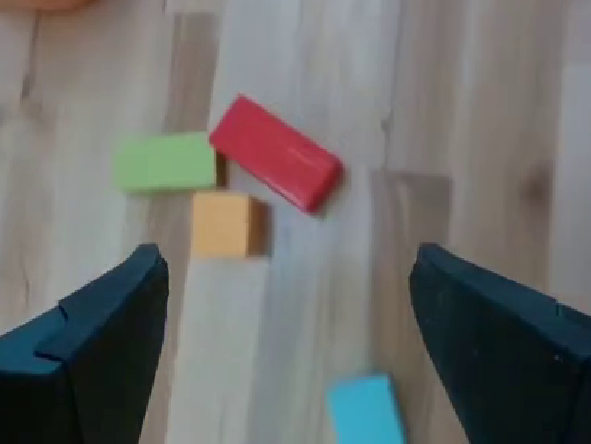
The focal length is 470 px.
In the camera view, does sliding the green block at [164, 163] away from the red bar mean moving it right or left?
=> Left.
If the light blue block at [364, 409] stays put and the orange cube at [223, 227] is nudged so they touch, which way is the orange cube at [223, 227] nudged, left or right, as the camera sees it?
=> Right.
An instruction says 'move ___ from the red bar to reach the green block at [164, 163]' in the camera's view. Which word would make it wrong, left or right?
=> Right.
